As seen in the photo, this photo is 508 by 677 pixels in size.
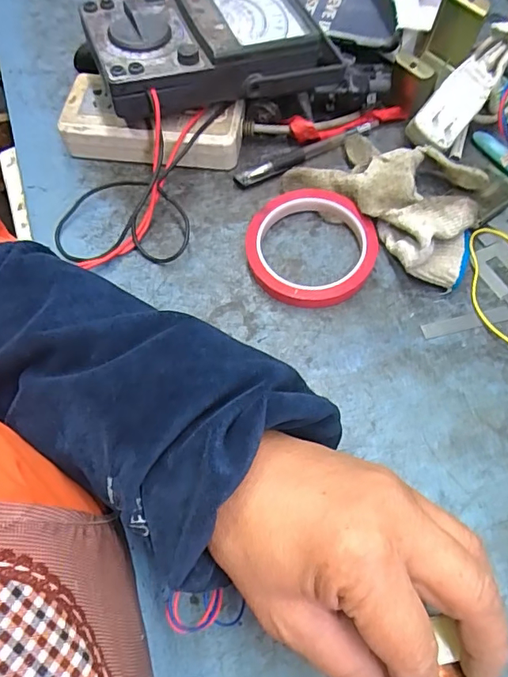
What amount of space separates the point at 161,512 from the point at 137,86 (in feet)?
0.998

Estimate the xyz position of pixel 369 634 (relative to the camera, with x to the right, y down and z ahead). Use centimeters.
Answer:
(4.3, 11.0, 17.2)

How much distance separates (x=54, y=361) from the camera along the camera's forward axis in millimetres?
249

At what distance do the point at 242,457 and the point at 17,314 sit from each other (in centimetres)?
15.2

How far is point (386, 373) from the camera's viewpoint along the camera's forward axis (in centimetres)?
33.6

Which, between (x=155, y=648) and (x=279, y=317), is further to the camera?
(x=279, y=317)

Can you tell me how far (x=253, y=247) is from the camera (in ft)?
1.226

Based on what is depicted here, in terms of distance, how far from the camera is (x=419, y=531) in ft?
0.606

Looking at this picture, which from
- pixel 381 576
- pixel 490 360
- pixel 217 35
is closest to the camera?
pixel 381 576

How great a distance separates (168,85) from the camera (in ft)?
1.223

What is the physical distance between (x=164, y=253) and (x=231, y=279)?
0.060 m

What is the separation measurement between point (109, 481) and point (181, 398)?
49 millimetres

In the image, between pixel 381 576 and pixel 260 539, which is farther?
pixel 260 539

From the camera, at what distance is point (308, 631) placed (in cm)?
19.1

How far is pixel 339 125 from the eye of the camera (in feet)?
1.448

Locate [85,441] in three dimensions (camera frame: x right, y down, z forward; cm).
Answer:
(-7.6, 4.7, 21.9)

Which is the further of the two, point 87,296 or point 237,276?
point 237,276

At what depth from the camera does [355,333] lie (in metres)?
0.351

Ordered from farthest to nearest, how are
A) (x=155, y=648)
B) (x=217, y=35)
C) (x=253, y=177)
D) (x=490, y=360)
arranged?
(x=253, y=177)
(x=217, y=35)
(x=490, y=360)
(x=155, y=648)

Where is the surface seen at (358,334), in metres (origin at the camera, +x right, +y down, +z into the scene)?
(0.075, -0.002, 0.350)

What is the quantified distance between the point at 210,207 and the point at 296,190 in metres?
0.073

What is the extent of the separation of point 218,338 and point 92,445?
83 millimetres

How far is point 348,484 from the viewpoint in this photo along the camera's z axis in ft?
0.644
